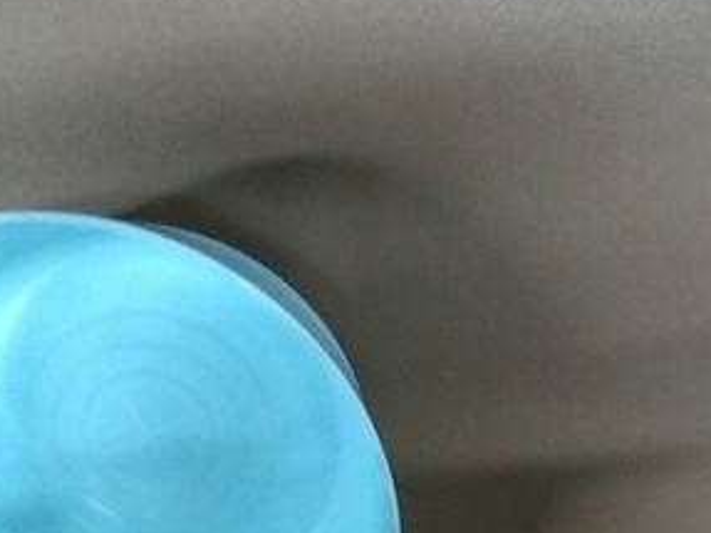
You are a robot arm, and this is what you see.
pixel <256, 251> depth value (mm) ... 205
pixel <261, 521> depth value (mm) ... 222
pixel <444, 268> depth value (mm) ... 202
